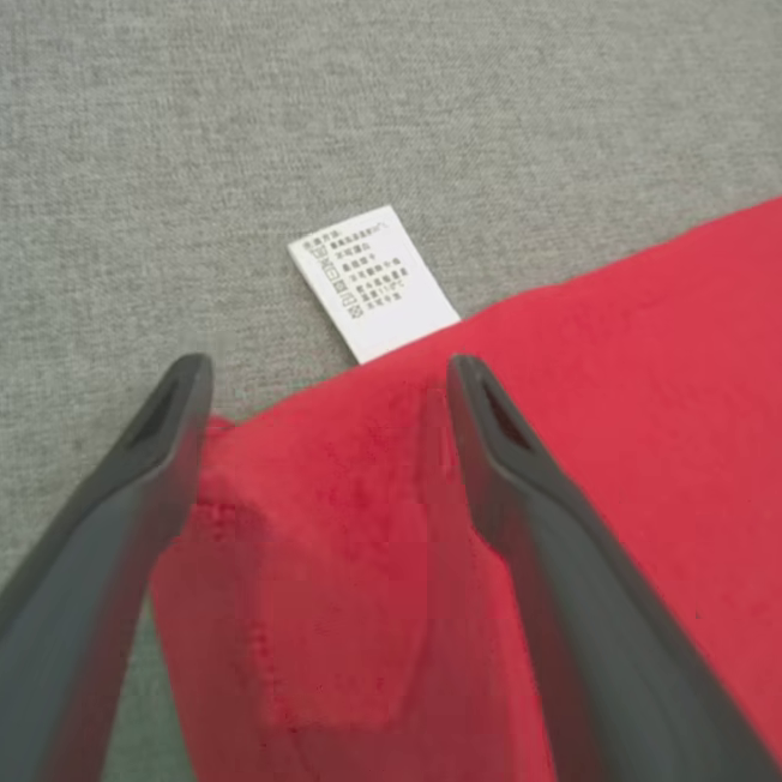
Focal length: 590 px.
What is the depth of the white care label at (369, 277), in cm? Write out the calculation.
Real size ≈ 3.0 cm
Opposite edges: (336, 223), (409, 342)
Apparent size = √((409 − 336)² + (342 − 223)²) = 140 px
Depth = focal length × real size ÷ apparent size = 590 × 3.0 ÷ 140 = 12.6 cm
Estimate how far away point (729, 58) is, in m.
0.167
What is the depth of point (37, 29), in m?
0.127
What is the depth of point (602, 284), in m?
0.132
